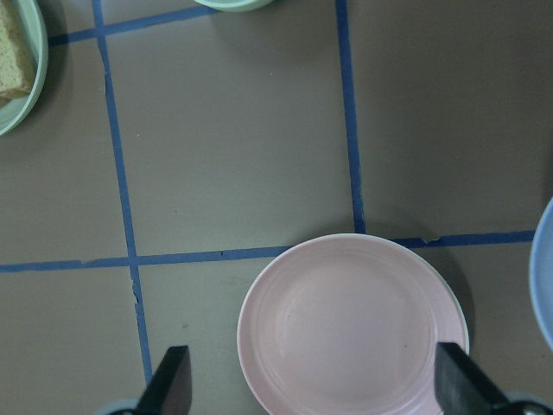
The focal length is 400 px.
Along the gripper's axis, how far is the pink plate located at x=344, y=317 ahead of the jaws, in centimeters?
22.4
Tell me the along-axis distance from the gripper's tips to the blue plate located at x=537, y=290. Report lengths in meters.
0.166
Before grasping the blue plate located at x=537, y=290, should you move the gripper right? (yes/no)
Yes
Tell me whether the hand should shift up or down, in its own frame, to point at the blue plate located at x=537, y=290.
down
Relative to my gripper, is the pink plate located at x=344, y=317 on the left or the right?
right
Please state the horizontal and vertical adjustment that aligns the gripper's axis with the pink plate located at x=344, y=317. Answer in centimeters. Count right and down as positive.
[5.0, 7.4]
